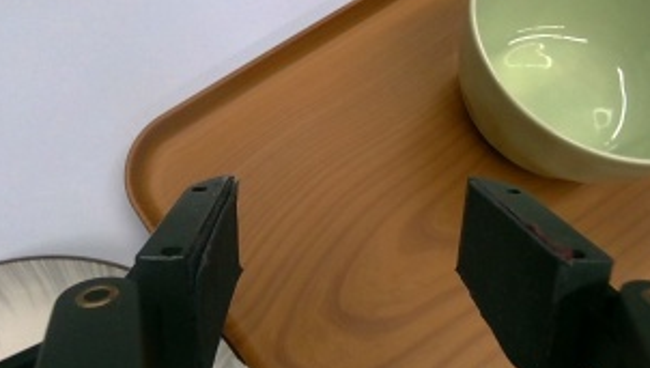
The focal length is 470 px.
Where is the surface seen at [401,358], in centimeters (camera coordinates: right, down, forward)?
(3.2, 7.4, 19.9)

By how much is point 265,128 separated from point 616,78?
0.600 feet

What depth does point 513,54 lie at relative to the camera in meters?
0.253

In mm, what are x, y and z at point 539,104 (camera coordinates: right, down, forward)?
(110, -41, 246)

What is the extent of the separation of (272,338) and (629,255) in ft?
0.561

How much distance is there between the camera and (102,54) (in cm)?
24.4

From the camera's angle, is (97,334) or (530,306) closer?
(97,334)

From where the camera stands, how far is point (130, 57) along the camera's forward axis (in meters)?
0.245

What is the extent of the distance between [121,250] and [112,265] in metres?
0.033

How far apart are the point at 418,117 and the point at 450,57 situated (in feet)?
0.141

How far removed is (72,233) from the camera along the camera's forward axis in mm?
209

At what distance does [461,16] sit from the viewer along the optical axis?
26.8 centimetres

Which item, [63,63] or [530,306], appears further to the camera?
[63,63]

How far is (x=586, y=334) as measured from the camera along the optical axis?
0.075 meters

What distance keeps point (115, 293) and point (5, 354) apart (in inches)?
6.39

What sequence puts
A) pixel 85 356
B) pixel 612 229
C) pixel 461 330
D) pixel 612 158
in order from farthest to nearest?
pixel 612 229 → pixel 461 330 → pixel 612 158 → pixel 85 356

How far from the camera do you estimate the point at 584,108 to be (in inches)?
9.64

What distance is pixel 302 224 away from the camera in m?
0.217

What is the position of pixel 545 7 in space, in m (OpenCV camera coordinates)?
(0.114, -0.091, 0.246)

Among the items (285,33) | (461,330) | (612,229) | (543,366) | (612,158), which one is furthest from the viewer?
(285,33)

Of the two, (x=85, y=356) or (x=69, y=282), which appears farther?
(x=69, y=282)

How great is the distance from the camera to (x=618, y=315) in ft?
0.225

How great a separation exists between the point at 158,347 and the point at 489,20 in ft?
0.732
